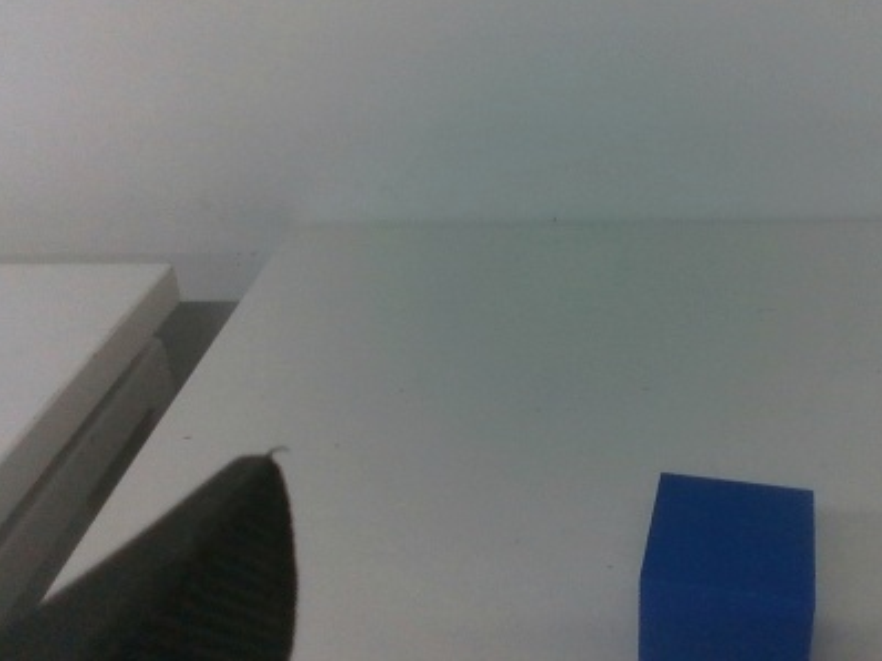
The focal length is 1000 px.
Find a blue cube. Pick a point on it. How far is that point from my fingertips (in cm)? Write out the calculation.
Where the fingertips would meet: at (597, 523), depth ≈ 11.9 cm
Blue cube: at (730, 553), depth ≈ 29.8 cm
Ahead = object depth − fingertip depth = 29.8 − 11.9 = 17.9 cm
Right of the fingertips ≈ 4.5 cm
Down from the fingertips ≈ 5.5 cm
Total distance = √(ahead² + right² + down²) = √(17.9² + 4.5² + 5.5²) = 19.3 cm
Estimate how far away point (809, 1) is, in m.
0.571
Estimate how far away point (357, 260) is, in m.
0.602
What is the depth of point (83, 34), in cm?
59.8
